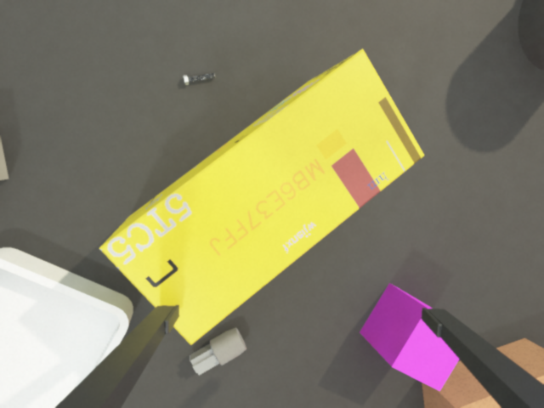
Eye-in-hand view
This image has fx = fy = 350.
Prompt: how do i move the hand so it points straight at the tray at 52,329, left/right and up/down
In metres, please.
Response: 0.139 m left and 0.036 m down in the tool frame.

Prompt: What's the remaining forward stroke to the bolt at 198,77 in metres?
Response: Around 0.071 m forward.

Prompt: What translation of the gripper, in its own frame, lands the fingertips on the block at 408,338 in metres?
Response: To get to the block at 408,338: 0.071 m right, 0.047 m down and 0.065 m forward.

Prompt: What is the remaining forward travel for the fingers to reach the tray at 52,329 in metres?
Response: 0.052 m.

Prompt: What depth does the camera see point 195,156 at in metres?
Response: Point 195,156 sits about 0.208 m away.

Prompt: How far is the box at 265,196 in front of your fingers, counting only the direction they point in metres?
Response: Estimated 0.011 m.

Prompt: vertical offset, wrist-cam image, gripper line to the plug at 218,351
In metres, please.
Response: The plug at 218,351 is 0.056 m down.

